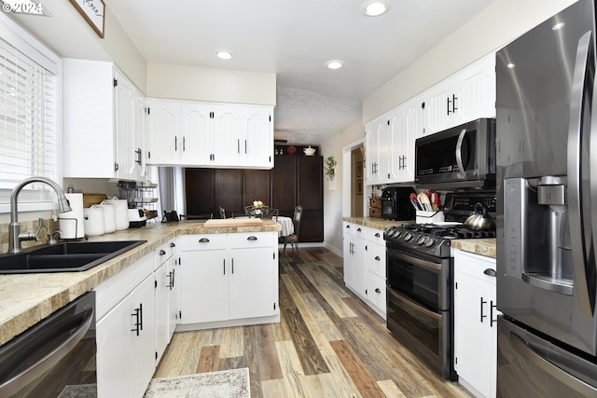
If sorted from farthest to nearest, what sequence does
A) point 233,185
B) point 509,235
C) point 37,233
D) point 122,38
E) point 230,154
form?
1. point 233,185
2. point 230,154
3. point 122,38
4. point 37,233
5. point 509,235

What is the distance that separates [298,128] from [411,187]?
122 inches

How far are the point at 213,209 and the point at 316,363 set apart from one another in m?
4.78

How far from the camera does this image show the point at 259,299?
110 inches

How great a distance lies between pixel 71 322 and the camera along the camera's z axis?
0.95 m

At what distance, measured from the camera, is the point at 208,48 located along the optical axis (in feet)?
8.87

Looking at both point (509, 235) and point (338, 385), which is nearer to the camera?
point (509, 235)

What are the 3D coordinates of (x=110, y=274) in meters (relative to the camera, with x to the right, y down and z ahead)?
(-0.77, 0.31, 1.23)

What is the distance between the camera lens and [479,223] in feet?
6.71

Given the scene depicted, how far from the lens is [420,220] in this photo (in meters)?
2.84

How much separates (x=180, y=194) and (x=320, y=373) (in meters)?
3.01

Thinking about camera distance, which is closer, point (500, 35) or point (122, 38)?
point (500, 35)

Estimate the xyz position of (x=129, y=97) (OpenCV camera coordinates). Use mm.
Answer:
(-1455, -874, 2576)

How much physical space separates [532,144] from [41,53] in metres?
2.71

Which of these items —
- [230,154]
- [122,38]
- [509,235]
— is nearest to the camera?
[509,235]

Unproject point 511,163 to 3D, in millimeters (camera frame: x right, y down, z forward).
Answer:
(909, -151, 1278)

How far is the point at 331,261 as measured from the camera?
219 inches

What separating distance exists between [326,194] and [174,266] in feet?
15.9

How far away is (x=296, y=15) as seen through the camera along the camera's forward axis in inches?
85.7

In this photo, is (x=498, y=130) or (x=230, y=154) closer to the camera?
(x=498, y=130)

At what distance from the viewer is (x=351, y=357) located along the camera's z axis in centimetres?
226

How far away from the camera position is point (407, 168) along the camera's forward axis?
9.89 ft

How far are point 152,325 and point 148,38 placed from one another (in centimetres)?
229
